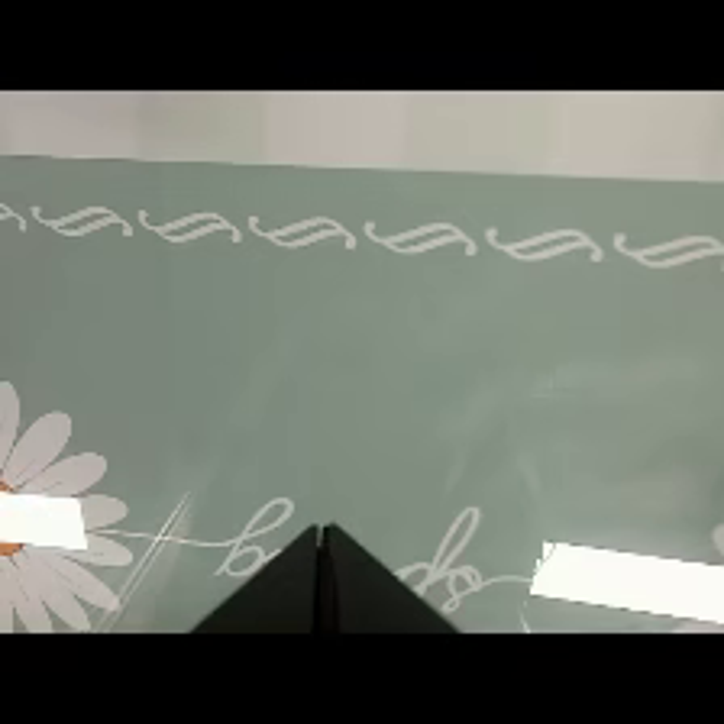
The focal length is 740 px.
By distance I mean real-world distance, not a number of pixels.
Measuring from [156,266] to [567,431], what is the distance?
0.154 metres

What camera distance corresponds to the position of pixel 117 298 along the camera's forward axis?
0.266 metres

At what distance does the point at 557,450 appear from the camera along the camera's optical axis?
10.23 inches

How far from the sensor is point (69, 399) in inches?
11.22

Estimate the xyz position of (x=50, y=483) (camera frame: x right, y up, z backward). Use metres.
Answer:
(-0.108, -0.033, -0.302)

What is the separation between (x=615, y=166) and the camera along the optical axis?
0.221 metres

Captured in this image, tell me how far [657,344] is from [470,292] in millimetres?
62

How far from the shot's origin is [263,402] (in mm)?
272

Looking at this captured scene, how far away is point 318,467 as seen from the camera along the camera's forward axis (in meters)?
0.279

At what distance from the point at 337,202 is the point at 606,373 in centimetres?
10.5

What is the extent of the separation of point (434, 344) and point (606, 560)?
105 millimetres

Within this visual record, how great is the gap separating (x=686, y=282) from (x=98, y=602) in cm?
25.9

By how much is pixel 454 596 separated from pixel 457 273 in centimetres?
12.8

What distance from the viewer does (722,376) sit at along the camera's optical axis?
240 mm

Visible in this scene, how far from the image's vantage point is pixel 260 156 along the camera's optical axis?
0.238m

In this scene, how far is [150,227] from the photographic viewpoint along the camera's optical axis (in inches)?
9.97

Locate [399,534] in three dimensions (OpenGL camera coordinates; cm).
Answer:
(3.3, -5.1, -28.4)

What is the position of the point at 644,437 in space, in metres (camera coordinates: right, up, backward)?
(0.112, -0.012, -0.253)
